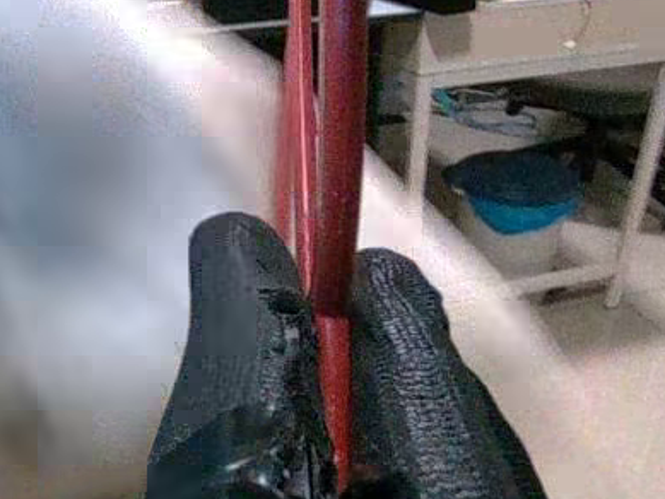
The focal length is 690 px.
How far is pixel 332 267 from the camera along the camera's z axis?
0.250ft

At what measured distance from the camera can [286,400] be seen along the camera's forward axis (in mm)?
61

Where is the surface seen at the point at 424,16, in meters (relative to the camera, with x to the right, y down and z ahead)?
(0.136, -0.353, 1.048)

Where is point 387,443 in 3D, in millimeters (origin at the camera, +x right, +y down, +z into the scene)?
(5, 17, 64)

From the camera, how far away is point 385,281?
0.082 meters

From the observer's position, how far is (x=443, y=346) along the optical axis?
0.074 m

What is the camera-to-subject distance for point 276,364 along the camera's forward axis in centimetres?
6.4

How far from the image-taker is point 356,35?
6.3cm

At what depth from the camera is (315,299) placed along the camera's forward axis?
7.9cm

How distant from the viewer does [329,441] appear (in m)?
0.062

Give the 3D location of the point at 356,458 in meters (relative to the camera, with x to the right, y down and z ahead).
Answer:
(0.002, 0.019, 0.065)

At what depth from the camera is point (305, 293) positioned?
0.267ft
